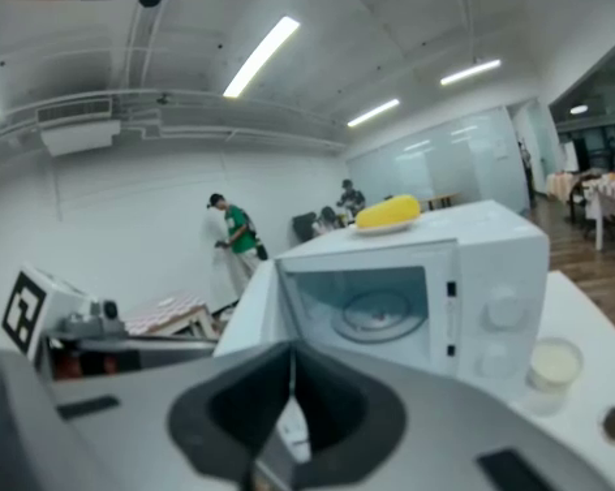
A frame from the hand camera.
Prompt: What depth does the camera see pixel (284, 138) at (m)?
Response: 3.819 m

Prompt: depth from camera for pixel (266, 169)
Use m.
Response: 3.781 m

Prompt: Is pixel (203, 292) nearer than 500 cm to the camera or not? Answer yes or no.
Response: Yes

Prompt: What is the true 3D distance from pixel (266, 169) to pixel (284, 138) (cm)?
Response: 80.4 cm

